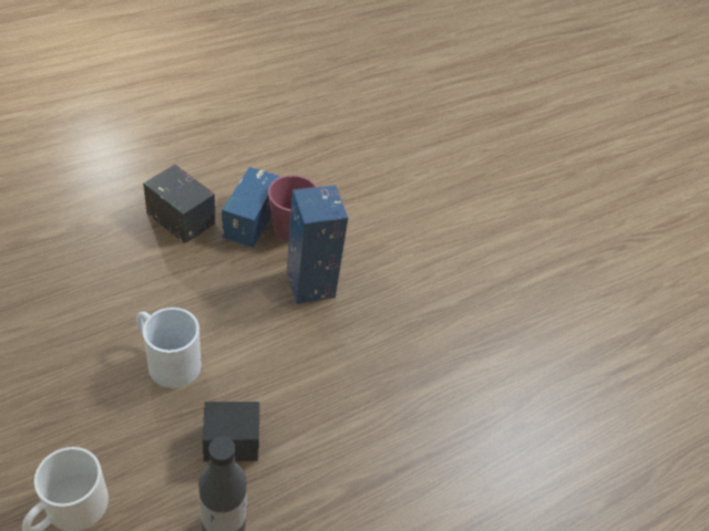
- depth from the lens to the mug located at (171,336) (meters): 1.252
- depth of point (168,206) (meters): 1.374
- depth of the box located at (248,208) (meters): 1.388
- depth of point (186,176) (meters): 1.414
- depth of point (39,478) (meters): 1.033
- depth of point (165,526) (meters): 1.085
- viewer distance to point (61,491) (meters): 1.095
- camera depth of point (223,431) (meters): 1.112
